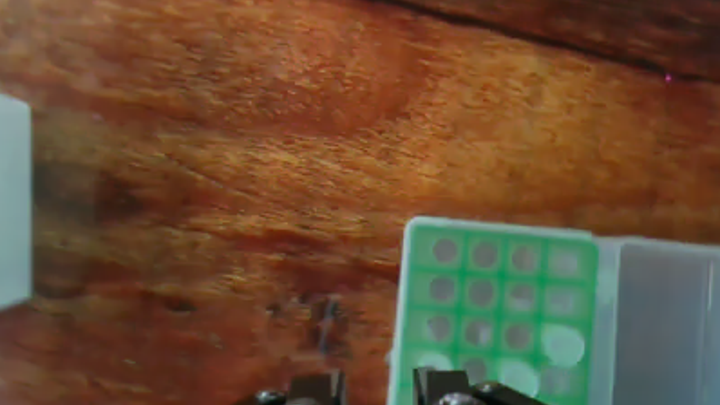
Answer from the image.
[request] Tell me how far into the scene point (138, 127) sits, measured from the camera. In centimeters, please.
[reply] 48.2 cm
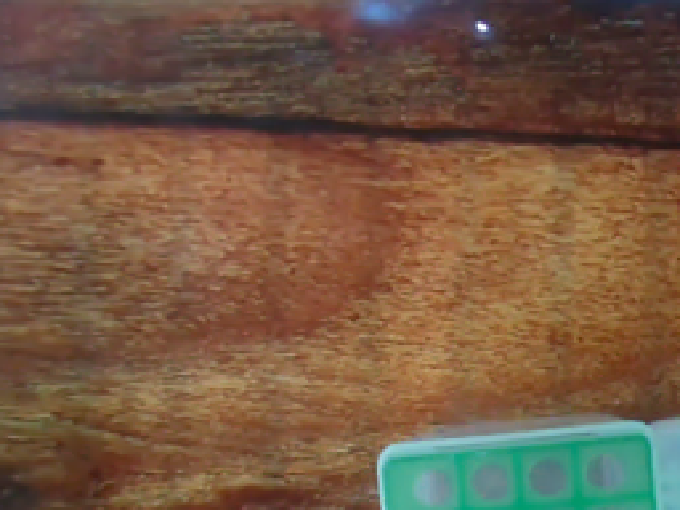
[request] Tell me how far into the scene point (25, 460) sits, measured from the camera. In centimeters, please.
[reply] 52.2 cm
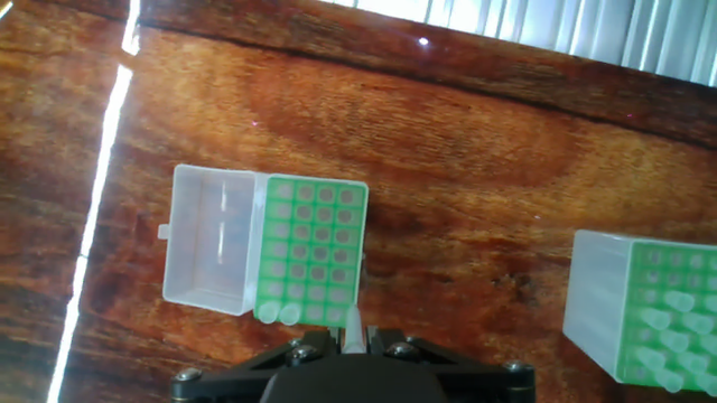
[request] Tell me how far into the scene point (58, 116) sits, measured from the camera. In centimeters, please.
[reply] 55.4 cm
